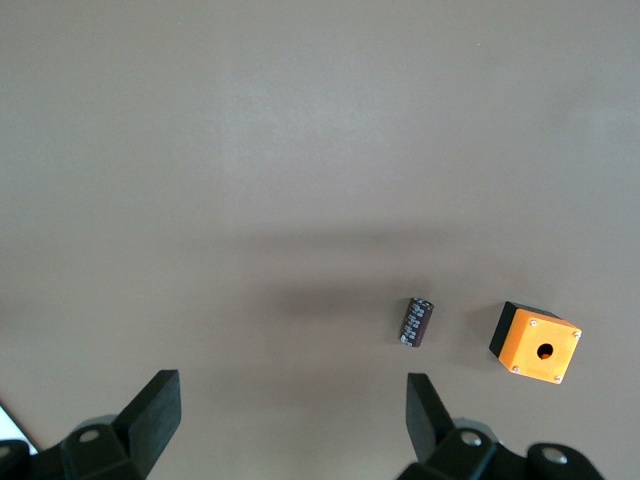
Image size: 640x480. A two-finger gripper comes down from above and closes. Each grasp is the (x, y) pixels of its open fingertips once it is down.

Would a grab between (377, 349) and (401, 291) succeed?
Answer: No

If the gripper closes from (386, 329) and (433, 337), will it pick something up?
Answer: Yes

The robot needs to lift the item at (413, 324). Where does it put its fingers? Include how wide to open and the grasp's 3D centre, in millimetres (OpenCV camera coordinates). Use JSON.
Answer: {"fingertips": [[398, 315], [430, 324]], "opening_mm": 47, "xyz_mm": [128, 109, 537]}

